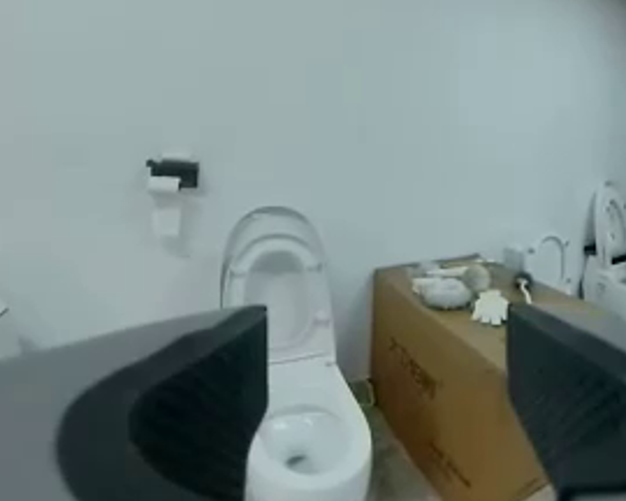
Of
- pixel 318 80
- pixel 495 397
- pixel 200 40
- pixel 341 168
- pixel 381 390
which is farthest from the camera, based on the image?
pixel 381 390

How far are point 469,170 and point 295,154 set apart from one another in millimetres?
831

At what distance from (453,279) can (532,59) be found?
4.283ft

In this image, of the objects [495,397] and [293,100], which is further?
[293,100]

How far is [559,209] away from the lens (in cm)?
173.7

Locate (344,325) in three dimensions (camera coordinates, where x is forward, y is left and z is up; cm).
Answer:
(156.9, -13.0, -32.9)

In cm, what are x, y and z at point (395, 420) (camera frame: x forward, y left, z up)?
(142.1, -30.8, -70.8)

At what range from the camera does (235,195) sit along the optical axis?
130.7 centimetres

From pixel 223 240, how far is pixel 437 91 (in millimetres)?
1093

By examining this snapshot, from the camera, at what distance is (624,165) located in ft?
6.011

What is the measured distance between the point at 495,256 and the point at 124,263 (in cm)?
166.3

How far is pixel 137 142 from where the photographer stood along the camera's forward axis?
1.174 metres

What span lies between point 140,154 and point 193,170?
20.4 centimetres

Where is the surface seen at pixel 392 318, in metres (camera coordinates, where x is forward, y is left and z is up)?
(1.364, -0.299, -0.271)

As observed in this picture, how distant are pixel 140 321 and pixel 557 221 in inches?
84.22

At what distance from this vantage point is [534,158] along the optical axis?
1590 mm

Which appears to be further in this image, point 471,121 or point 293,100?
point 471,121

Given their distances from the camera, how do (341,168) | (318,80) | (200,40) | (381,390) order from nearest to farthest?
(200,40)
(318,80)
(341,168)
(381,390)

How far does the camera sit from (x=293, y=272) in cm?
124.1

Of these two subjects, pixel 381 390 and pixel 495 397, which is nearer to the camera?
pixel 495 397

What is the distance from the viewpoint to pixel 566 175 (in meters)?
1.686

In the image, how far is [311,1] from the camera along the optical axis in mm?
1130

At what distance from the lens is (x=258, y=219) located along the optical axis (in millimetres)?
1182
